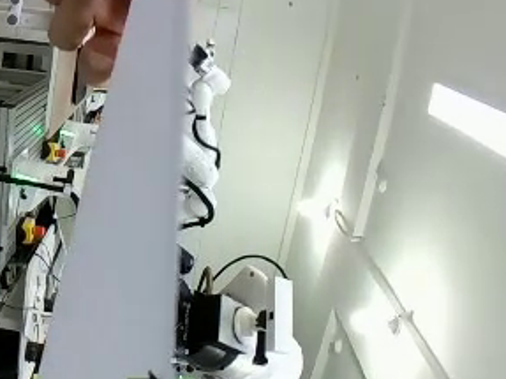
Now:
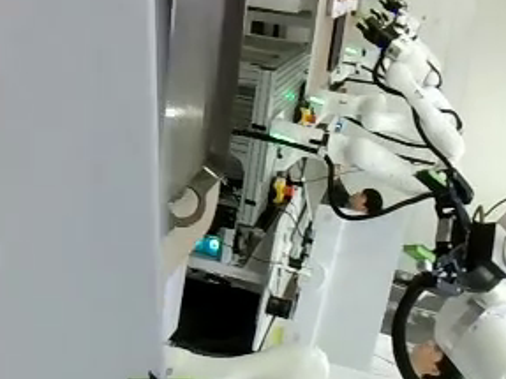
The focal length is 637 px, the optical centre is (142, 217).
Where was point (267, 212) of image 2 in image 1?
[17, 255]
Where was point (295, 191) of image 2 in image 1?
[46, 229]
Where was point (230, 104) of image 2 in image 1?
out of view
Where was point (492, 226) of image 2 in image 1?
[217, 299]
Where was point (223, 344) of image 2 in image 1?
out of view
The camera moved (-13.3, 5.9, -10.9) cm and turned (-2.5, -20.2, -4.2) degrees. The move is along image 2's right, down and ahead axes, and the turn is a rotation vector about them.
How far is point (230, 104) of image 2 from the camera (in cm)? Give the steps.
Same point in image 1: out of view, so can't triangulate
Estimated depth ≈ 88.0 cm
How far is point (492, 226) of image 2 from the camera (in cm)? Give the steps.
Same point in image 1: (217, 299)
Lens distortion: too large to triangulate
Estimated depth ≈ 69.1 cm
